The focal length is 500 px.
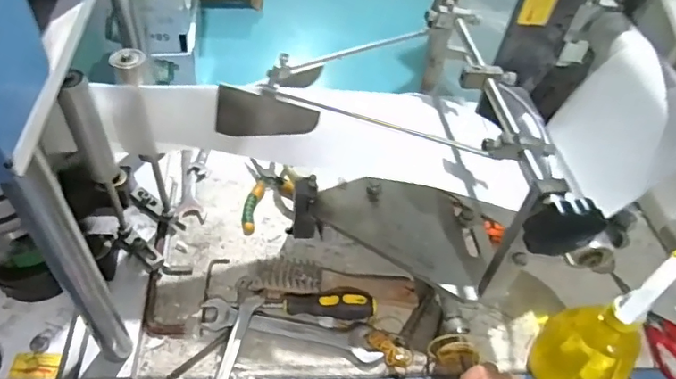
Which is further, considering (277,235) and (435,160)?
(277,235)

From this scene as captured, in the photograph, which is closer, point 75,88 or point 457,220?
point 75,88

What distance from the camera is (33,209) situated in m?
0.350

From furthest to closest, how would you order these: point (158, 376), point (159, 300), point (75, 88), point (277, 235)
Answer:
point (277, 235) > point (159, 300) > point (158, 376) > point (75, 88)

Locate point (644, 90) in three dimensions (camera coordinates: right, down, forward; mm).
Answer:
(348, -112, 621)

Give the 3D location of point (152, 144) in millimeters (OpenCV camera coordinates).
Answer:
(-213, -51, 551)

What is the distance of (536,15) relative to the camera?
71.2 centimetres

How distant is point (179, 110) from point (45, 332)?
1.008 ft

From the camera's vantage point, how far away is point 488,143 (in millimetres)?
479

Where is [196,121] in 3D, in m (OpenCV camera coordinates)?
(-0.153, -0.073, 0.524)

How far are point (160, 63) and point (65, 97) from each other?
1.679m

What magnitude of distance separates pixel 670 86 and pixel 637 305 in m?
0.266

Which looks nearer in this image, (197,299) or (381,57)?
(197,299)

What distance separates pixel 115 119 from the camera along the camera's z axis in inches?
20.47

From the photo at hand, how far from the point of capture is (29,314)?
552 millimetres

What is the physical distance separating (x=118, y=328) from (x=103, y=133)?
213mm

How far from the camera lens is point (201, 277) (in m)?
0.637

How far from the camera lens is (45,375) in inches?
20.07

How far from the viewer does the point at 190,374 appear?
548 millimetres

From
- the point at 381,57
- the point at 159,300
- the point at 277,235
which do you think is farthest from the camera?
the point at 381,57

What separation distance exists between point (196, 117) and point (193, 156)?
10.85 inches

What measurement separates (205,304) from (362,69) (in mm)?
2133

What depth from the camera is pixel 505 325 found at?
64.5 centimetres
